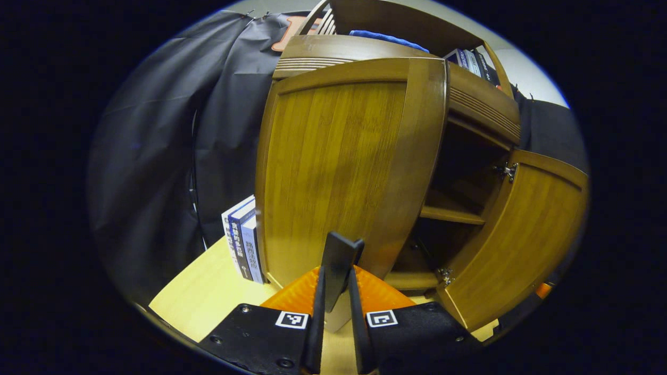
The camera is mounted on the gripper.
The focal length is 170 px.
Seen from the camera, the spot at 221,289 lies at a depth of 320 millimeters.
The inner shelf at pixel 453,214 has a depth from the camera of 313 millimeters.
Seen from the camera, the spot at 438,199 lies at a depth of 405 millimeters.
